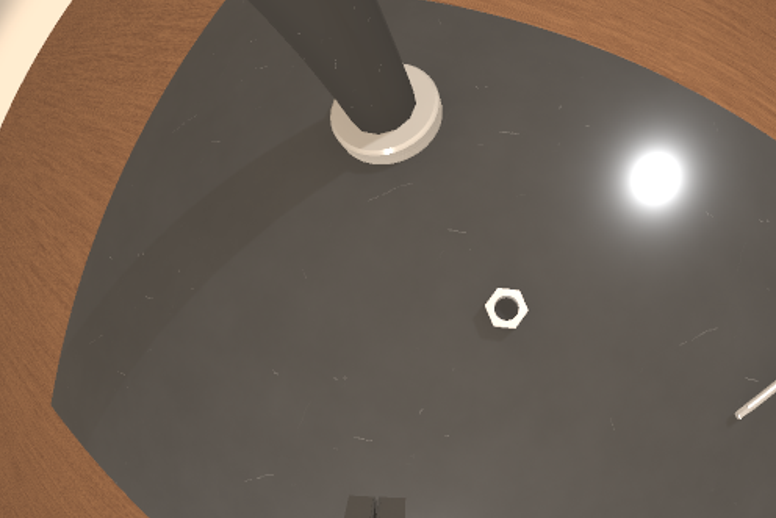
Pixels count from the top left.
**Question:** The nut, left of the hand or right of it?
**Answer:** Should be right.

**Question:** Relative to my fingertips, how far to the side is the surface at <449, 132>? No need to be exact.
**Answer:** About 0.04 meters to the right.

**Question:** Horizontal alignment with the surface at <517, 60> requires moving which way, left or right?
**Answer:** right

**Question:** How much farther forward along the gripper's pointing direction is the nut than the fingertips? No need to be exact.
**Answer:** I'd say 0.14 meters.

